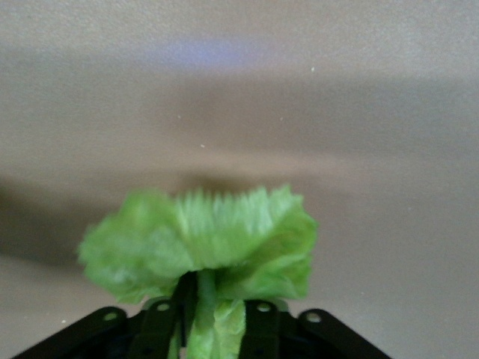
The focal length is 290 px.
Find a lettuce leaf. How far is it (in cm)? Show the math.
Pixel: (248, 242)
Edges: (88, 276), (310, 271)
Span in the image = √((310 − 88)² + (276 − 271)²) = 222 px
True span ≈ 10.1 cm
Distance from the camera = focal length × true span / span in the image = 290 × 10.1 / 222 = 13.2 cm
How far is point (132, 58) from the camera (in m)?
0.115
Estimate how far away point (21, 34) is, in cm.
11.2
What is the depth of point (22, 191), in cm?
13.8
